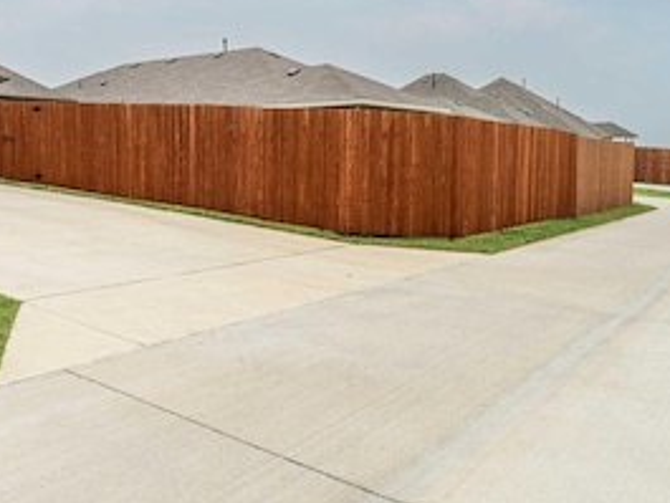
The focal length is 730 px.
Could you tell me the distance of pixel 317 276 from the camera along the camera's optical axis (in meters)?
8.82

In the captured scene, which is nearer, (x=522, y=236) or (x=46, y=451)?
(x=46, y=451)

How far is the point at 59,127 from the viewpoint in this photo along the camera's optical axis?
17.2 metres

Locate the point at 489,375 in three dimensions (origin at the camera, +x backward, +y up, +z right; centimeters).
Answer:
(-527, -83, 101)

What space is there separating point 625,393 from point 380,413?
5.75ft

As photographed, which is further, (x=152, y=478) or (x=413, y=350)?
(x=413, y=350)

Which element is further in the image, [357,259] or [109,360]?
[357,259]

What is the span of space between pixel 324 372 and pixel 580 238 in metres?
11.0

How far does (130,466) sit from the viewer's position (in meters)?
3.37

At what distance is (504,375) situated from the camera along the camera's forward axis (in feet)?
17.4

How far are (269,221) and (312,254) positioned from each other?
3130 mm

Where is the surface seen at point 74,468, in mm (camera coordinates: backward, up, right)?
(-3294, -1005, -1216)

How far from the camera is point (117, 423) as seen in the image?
12.7 feet

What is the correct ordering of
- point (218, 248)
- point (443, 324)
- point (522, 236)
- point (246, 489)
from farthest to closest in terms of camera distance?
point (522, 236) → point (218, 248) → point (443, 324) → point (246, 489)

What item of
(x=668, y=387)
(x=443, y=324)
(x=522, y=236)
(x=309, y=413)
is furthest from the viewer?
(x=522, y=236)

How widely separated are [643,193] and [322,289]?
31022mm

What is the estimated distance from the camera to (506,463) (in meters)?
3.78

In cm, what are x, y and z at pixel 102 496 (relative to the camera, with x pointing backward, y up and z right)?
(-306, -104, -100)

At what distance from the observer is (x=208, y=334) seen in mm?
5829

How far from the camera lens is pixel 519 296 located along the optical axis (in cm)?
827

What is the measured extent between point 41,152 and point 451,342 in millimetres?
14911

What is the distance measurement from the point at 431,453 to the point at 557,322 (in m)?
3.69

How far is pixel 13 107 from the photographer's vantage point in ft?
61.1
